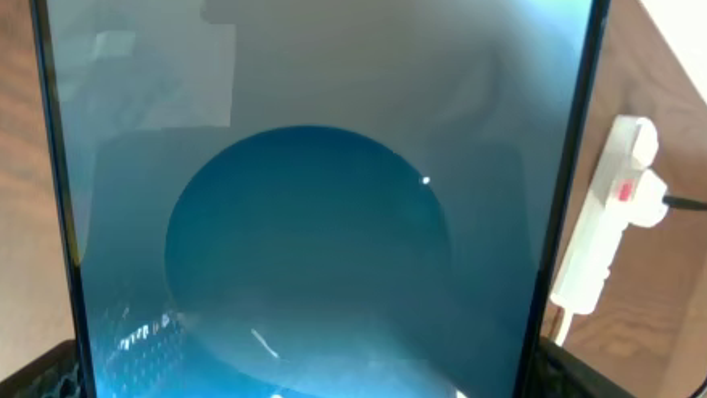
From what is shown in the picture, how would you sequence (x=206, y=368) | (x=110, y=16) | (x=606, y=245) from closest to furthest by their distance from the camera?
(x=110, y=16) < (x=206, y=368) < (x=606, y=245)

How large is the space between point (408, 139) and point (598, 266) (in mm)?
548

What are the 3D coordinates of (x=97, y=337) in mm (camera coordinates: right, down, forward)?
(-42, 23, 83)

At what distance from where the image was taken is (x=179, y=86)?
0.07m

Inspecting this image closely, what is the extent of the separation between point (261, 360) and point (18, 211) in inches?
7.14

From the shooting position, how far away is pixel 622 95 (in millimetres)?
576

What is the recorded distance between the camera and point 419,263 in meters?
0.08

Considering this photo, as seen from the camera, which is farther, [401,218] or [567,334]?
[567,334]

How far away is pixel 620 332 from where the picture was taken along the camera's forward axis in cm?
73.8

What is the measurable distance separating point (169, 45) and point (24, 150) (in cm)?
18.1

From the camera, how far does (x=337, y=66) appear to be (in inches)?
2.81

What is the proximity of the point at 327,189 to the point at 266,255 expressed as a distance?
0.01 m

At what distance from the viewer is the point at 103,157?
73 mm

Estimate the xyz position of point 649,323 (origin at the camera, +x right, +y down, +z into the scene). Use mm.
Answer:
(425, 179, 809)

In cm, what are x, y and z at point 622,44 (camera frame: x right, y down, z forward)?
(26.7, -15.5, 55.0)

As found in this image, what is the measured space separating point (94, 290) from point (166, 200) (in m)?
0.02

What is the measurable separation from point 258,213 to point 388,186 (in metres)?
0.02

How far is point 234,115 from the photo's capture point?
0.238ft

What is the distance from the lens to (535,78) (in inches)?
2.92

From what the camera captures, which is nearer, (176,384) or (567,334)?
(176,384)

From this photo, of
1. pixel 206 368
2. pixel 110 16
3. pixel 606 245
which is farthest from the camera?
pixel 606 245

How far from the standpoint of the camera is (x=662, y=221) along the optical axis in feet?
2.44

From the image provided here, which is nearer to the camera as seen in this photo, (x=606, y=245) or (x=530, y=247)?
(x=530, y=247)
